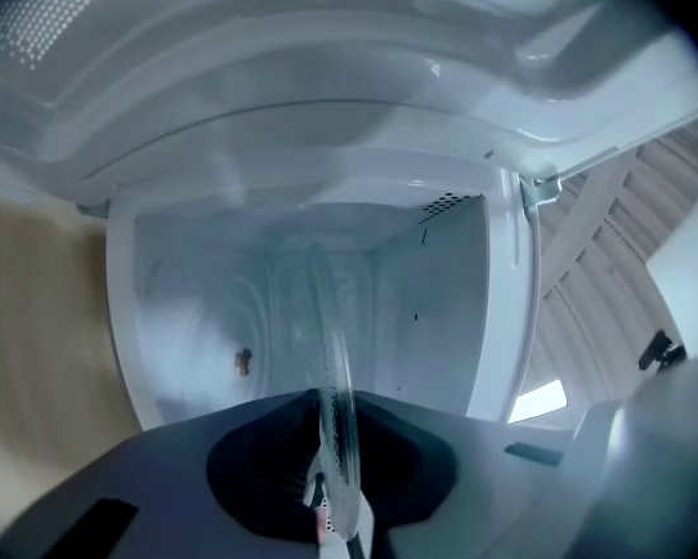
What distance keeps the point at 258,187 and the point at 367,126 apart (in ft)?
0.162

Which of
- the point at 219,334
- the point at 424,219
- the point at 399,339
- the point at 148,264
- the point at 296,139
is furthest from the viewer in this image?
the point at 399,339

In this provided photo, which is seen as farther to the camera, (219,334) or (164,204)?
(219,334)

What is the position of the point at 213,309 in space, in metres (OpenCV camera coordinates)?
(-0.128, 0.027, 0.157)

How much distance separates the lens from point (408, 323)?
21.5 cm

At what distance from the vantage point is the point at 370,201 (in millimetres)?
98

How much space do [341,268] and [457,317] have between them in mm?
234

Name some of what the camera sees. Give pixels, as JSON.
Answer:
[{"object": "clear glass turntable plate", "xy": [335, 394]}]

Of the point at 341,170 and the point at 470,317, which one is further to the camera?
the point at 470,317

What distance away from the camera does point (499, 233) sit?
8.3 centimetres

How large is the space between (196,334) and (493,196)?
0.217 meters

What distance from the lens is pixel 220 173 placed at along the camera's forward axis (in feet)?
0.206

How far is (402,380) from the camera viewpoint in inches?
9.11

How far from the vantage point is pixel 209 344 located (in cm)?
14.6

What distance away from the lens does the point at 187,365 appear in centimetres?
10.9

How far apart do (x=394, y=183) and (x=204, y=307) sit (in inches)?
6.77

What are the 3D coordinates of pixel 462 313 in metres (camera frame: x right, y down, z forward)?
(0.063, 0.018, 0.100)

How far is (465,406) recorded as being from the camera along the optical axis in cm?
8.6
